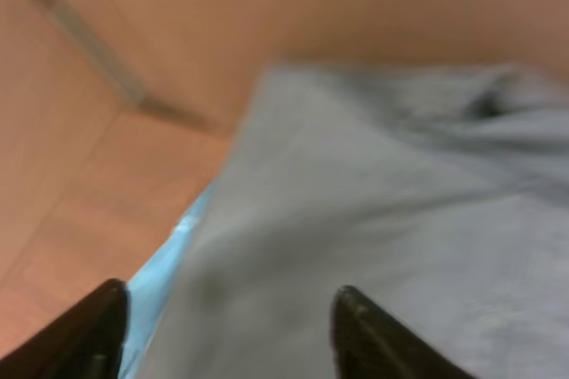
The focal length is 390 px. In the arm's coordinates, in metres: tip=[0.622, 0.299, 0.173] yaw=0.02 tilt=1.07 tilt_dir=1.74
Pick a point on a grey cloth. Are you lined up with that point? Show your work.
Grey cloth: pixel (414, 199)
Going straight down, the gripper lands at: (296, 366)
Gap right in the image ≈ 0.065 m
Gap up in the image ≈ 0.063 m
Image right, in the arm's axes = (cos(yaw), sin(yaw)) = (cos(0.02), sin(0.02)) = (1.000, 0.020)
Image up, in the arm's axes = (-sin(yaw), cos(yaw)) = (-0.020, 1.000)
Move = gap right × image right + gap up × image up = 0.065 × (1.000, 0.020) + 0.063 × (-0.020, 1.000) = (0.064, 0.064) m
New position = tip + move = (0.622, 0.299) + (0.064, 0.064) = (0.686, 0.363) m
Length of the move = √(0.064² + 0.064²) = 0.091 m
Lined up (within 0.02 m)? 0.091 ≥ 0.02, so no
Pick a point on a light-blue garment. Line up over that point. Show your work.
Light-blue garment: pixel (150, 283)
Going straight down, the gripper lands at: (296, 366)
Gap right in the image ≈ -0.084 m
Gap up in the image ≈ 0.047 m
Image right, in the arm's axes = (cos(yaw), sin(yaw)) = (cos(0.02), sin(0.02)) = (1.000, 0.020)
Image up, in the arm's axes = (-sin(yaw), cos(yaw)) = (-0.020, 1.000)
Move = gap right × image right + gap up × image up = -0.084 × (1.000, 0.020) + 0.047 × (-0.020, 1.000) = (-0.085, 0.045) m
New position = tip + move = (0.622, 0.299) + (-0.085, 0.045) = (0.537, 0.344) m
Length of the move = √((-0.085)² + 0.045²) = 0.096 m
Lined up to begin with (within 0.02 m)? 0.096 ≥ 0.02, so no
